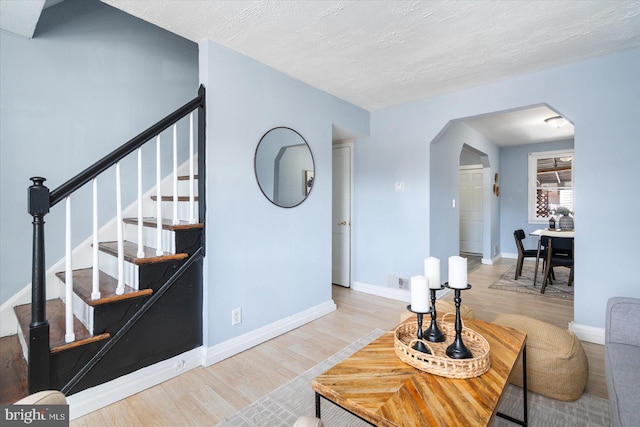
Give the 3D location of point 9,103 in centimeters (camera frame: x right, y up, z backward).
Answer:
(-215, 76, -213)

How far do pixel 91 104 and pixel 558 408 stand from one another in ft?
12.6

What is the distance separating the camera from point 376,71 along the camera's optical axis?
2.76 metres

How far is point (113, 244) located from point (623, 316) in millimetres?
3389

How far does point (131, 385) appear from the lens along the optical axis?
1864 millimetres

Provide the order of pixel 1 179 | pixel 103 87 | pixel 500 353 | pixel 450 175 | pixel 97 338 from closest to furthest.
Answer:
pixel 500 353 → pixel 97 338 → pixel 1 179 → pixel 103 87 → pixel 450 175

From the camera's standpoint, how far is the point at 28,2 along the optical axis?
5.84 ft

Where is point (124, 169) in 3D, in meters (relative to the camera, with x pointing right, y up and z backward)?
(-1.71, 0.39, -2.70)

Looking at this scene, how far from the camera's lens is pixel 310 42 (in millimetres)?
2264

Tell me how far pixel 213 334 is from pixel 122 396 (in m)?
0.62

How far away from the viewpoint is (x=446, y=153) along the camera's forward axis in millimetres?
3984

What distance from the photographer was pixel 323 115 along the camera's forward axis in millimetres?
3250

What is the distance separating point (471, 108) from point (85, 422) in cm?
391

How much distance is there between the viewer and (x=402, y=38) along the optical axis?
7.22 feet

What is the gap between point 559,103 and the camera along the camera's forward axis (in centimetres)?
275

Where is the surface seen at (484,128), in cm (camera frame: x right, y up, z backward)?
(268, 138, -501)

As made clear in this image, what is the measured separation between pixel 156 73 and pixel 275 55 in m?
1.27

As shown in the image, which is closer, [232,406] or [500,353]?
[500,353]

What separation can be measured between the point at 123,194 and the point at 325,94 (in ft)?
7.10

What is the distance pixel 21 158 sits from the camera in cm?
219

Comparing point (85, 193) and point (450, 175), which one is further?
point (450, 175)

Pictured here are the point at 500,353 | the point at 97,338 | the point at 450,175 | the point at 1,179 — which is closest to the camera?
the point at 500,353
